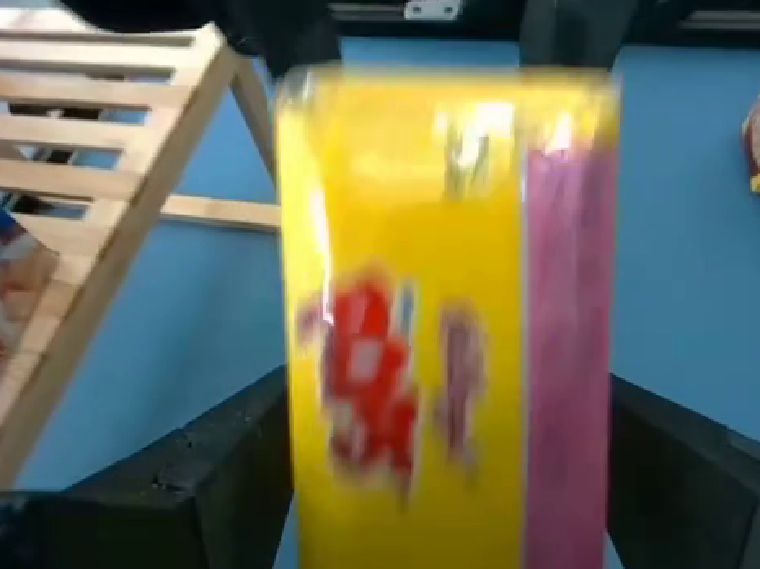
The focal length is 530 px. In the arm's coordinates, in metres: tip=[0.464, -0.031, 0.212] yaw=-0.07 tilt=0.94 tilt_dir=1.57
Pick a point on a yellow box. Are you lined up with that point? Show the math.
Yellow box: at (444, 320)
Going straight down, the gripper lands at: (438, 383)
Error right in the image ≈ 0.001 m
Error up in the image ≈ -0.007 m, ignoring height (the point only appears above the landing spot because of the viewpoint)
Image right, in the arm's axes = (cos(yaw), sin(yaw)) = (cos(-0.07), sin(-0.07)) = (0.998, -0.070)
Image up, in the arm's axes = (-sin(yaw), cos(yaw)) = (0.070, 0.998)
Move = error right × image right + error up × image up = 0.001 × (0.998, -0.070) + (-0.007) × (0.070, 0.998) = (0.001, -0.007) m
Target = tip + move = (0.464, -0.031) + (0.001, -0.007) = (0.465, -0.038) m
Length of the move = √(0.001² + (-0.007)²) = 0.007 m
Lined up (within 0.02 m)? 0.007 < 0.02, so yes
